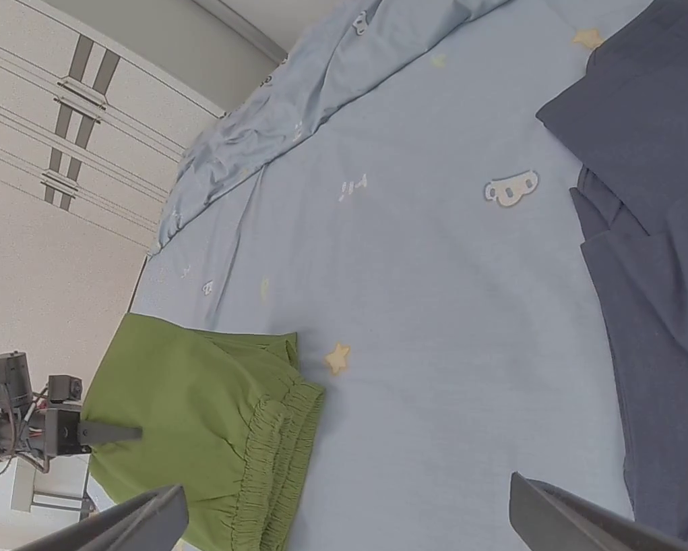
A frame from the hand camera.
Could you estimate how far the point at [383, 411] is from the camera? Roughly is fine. 11 in, roughly.
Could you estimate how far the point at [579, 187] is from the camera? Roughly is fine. 10 in, roughly.
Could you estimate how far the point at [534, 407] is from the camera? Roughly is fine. 8 in, roughly.
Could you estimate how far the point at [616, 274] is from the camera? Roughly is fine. 8 in, roughly.
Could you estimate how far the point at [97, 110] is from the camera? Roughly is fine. 51 in, roughly.
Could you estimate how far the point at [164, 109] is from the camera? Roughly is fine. 51 in, roughly.
